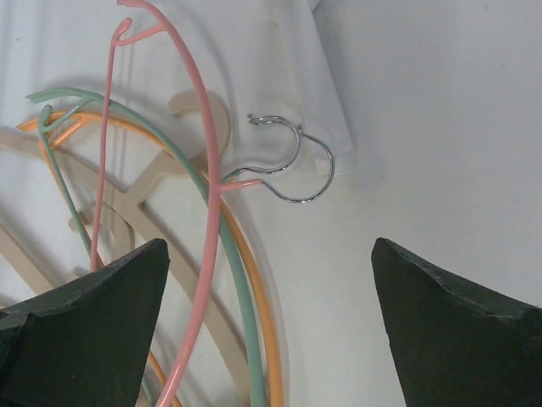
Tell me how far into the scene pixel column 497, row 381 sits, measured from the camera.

6.7 centimetres

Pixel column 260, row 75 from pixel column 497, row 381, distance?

29.4 centimetres

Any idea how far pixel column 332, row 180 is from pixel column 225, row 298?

12.1 centimetres

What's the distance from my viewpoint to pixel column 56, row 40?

40.1 centimetres

